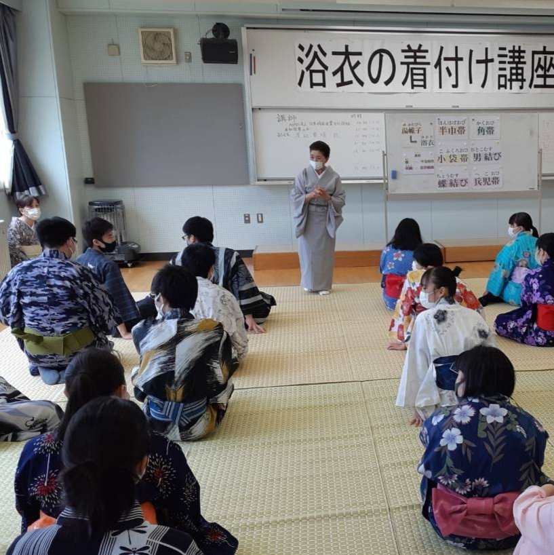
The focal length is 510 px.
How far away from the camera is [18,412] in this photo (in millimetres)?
2256

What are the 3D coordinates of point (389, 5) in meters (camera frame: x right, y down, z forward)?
(1.20, -2.90, 5.41)

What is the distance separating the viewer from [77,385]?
49.4 inches

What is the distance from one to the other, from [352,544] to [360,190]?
5101 mm

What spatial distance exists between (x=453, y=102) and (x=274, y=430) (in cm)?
502

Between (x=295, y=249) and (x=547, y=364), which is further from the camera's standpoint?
(x=295, y=249)

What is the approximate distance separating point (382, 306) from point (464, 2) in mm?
3670

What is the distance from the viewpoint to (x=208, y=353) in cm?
210

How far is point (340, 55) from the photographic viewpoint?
18.8 ft

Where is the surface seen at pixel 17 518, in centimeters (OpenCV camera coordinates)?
(-90, 83, 176)

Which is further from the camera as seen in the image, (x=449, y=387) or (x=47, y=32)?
(x=47, y=32)

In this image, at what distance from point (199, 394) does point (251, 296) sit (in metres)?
1.49

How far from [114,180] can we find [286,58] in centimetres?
243

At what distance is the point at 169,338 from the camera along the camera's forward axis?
6.77 feet

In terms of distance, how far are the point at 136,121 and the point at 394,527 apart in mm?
5328

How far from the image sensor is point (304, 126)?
5.88 m

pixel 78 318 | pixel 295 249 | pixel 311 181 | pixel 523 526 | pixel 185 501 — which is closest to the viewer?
pixel 523 526

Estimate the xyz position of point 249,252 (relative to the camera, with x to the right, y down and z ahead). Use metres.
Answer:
(-0.34, -0.31, 6.40)

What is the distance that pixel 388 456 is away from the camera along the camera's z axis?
204cm

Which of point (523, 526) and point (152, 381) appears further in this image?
point (152, 381)

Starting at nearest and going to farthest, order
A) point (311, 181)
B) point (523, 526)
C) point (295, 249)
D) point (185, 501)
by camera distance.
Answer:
1. point (523, 526)
2. point (185, 501)
3. point (311, 181)
4. point (295, 249)

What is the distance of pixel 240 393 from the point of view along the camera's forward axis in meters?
2.68

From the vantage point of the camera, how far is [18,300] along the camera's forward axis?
278 centimetres
